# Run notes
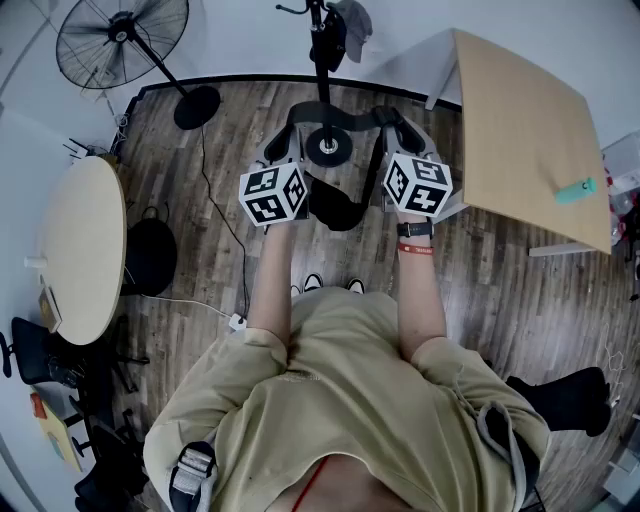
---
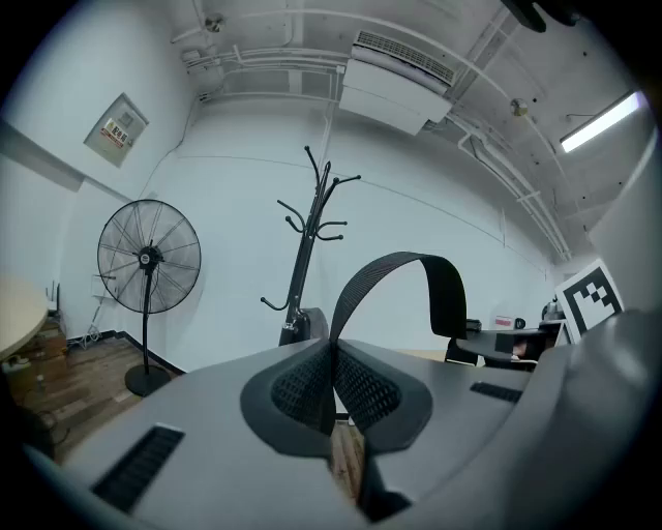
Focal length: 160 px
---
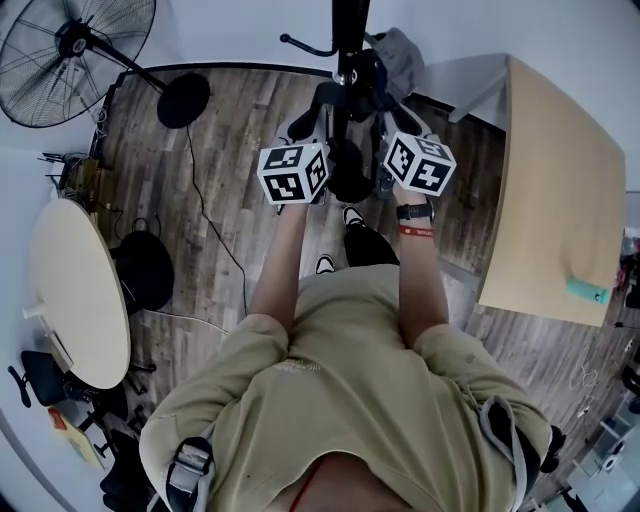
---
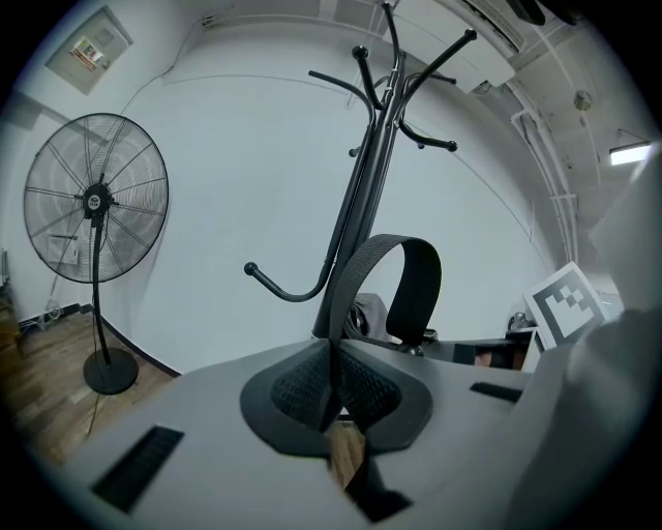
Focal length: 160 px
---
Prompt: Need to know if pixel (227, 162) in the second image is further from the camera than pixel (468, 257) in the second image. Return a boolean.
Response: False

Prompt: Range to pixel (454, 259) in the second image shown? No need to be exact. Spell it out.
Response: One hundred forty-three centimetres

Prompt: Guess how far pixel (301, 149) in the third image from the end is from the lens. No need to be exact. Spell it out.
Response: One hundred thirty-seven centimetres

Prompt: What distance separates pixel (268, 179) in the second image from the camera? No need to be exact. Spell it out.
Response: One hundred twenty-nine centimetres

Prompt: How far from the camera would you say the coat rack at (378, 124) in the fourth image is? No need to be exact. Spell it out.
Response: Twenty-one centimetres

